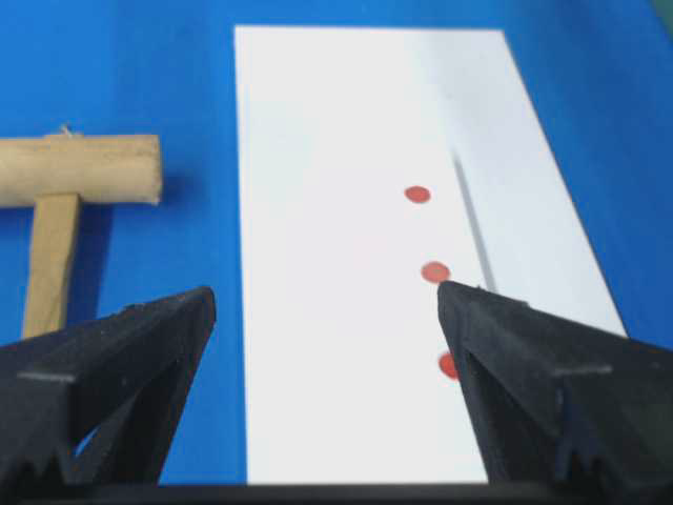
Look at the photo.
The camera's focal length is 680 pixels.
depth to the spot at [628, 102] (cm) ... 52.9
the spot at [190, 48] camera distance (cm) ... 52.4
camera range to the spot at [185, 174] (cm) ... 45.0
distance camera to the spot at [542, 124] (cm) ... 50.1
